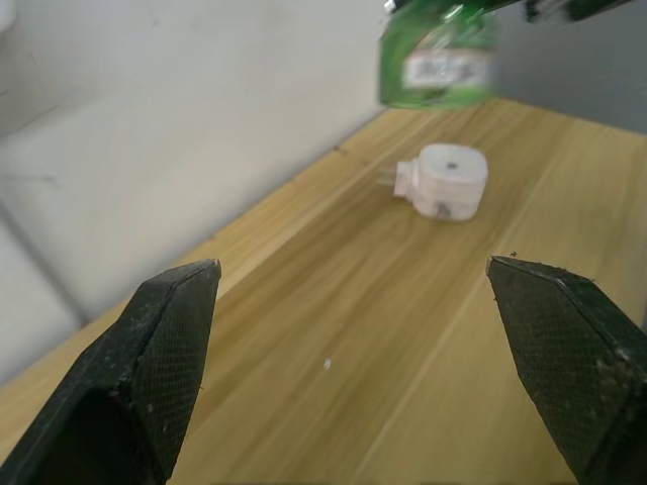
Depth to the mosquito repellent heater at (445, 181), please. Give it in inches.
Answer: around 12.1 inches
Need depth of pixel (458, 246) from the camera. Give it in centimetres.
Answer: around 31.2 centimetres
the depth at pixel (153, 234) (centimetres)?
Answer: around 32.5 centimetres
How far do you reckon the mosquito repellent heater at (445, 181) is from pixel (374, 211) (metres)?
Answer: around 0.066 metres
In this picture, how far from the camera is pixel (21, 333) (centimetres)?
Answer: around 26.7 centimetres
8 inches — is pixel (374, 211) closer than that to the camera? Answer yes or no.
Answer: no
